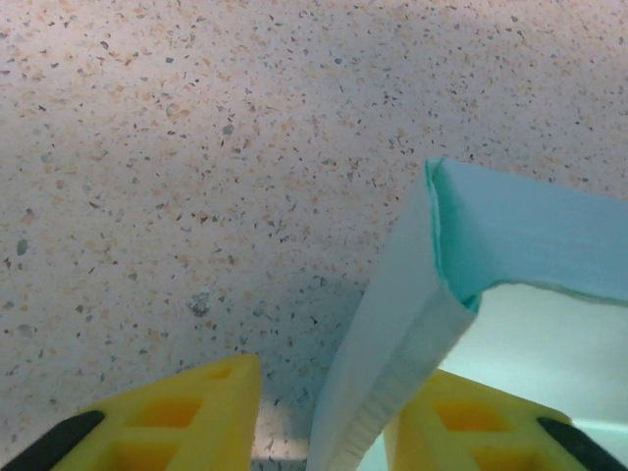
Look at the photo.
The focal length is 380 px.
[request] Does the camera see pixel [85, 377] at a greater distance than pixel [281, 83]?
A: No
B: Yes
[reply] A
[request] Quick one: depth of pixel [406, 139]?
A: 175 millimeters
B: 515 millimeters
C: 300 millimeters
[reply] A
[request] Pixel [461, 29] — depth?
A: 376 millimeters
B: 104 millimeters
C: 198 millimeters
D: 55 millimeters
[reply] C
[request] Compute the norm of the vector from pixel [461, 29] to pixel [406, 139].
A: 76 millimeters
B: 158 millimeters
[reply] A
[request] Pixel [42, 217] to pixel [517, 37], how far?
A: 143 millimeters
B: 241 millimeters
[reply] B
